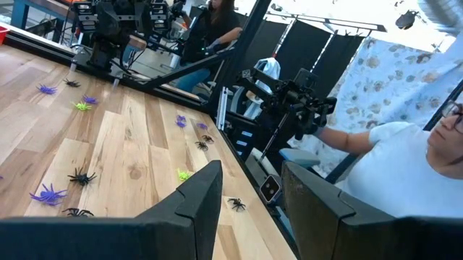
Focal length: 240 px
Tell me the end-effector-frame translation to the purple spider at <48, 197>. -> Using the gripper's own axes, the move from the fingertips to the purple spider at <48, 197> is 0.224 m left, 0.107 m down and 0.129 m forward.
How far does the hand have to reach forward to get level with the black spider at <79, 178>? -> In the pointing direction, the distance still to close between the jaws and the black spider at <79, 178> is 0.176 m.
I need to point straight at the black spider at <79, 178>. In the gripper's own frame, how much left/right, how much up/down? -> The sideways and vertical offset from the gripper's axis to the black spider at <79, 178> is 0.218 m left and 0.110 m down.
